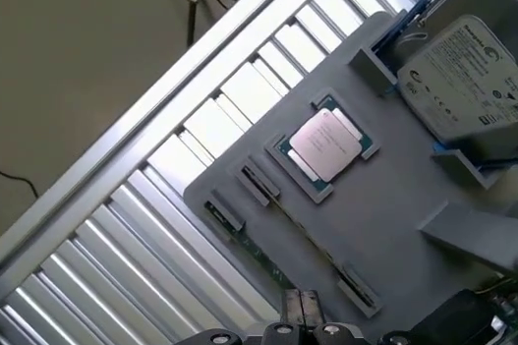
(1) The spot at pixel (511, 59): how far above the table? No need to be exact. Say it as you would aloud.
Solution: thirteen centimetres
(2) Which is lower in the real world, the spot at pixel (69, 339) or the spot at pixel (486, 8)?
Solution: the spot at pixel (69, 339)
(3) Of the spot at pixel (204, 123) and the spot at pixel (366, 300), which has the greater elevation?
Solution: the spot at pixel (366, 300)
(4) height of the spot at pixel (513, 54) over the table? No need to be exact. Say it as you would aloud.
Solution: thirteen centimetres
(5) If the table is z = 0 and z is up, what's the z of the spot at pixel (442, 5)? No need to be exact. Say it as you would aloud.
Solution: twelve centimetres
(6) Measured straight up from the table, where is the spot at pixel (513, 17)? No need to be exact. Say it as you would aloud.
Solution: fifteen centimetres
